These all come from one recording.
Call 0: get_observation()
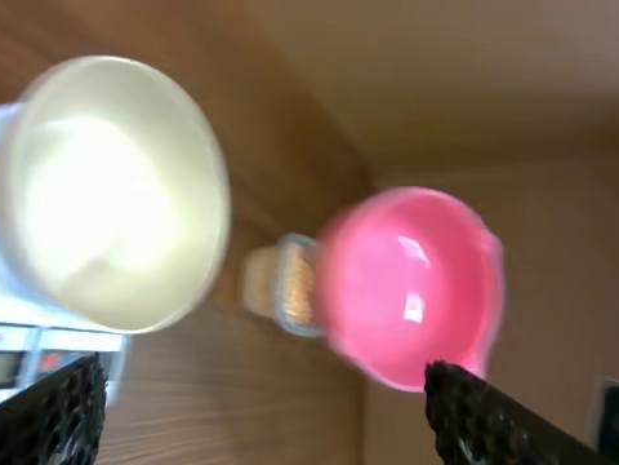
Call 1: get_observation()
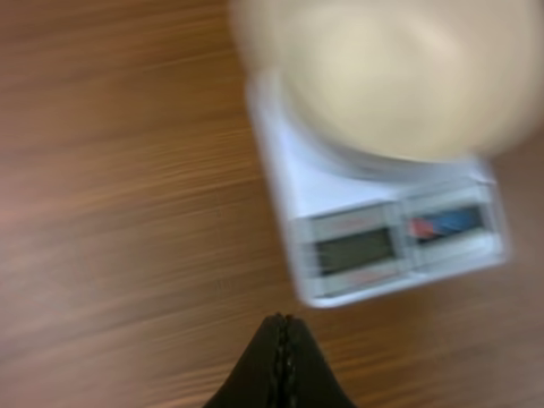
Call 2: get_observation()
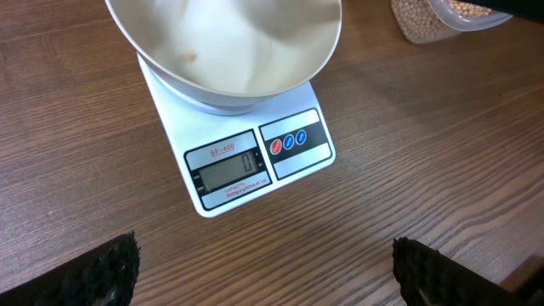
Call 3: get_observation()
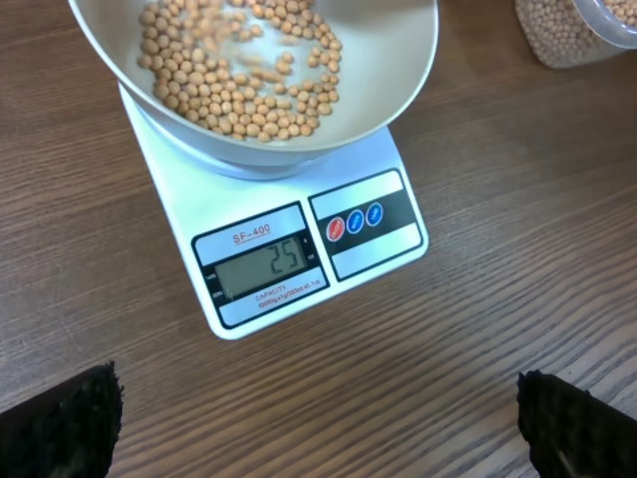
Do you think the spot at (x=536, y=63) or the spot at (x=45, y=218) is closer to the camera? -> Between the spot at (x=536, y=63) and the spot at (x=45, y=218), the one closer to the camera is the spot at (x=45, y=218).
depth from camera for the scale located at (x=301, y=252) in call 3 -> From the lens, the scale located at (x=301, y=252) in call 3 is about 25.9 cm away.
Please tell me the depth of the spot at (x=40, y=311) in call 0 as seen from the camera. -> Seen from the camera, the spot at (x=40, y=311) in call 0 lies at a depth of 26.6 cm.
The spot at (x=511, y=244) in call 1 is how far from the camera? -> Measured from the camera, the spot at (x=511, y=244) in call 1 is 27.8 cm away.
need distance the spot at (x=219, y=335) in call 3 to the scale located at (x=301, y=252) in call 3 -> The spot at (x=219, y=335) in call 3 and the scale located at (x=301, y=252) in call 3 are 6.6 cm apart.
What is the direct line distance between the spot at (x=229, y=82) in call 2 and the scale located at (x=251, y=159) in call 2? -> The distance of the spot at (x=229, y=82) in call 2 from the scale located at (x=251, y=159) in call 2 is about 7.2 cm.
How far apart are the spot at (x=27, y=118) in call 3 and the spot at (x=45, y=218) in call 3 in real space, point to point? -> The direct distance between the spot at (x=27, y=118) in call 3 and the spot at (x=45, y=218) in call 3 works out to 5.9 cm.
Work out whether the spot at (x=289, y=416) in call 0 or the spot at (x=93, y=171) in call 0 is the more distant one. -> Measured from the camera, the farther of the spot at (x=289, y=416) in call 0 and the spot at (x=93, y=171) in call 0 is the spot at (x=289, y=416) in call 0.
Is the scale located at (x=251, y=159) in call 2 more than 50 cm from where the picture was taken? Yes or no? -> no
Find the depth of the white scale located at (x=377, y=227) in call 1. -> The white scale located at (x=377, y=227) in call 1 appears at a camera distance of 25.3 cm.
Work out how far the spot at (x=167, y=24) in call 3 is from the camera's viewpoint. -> The picture puts the spot at (x=167, y=24) in call 3 at a depth of 22.9 cm.
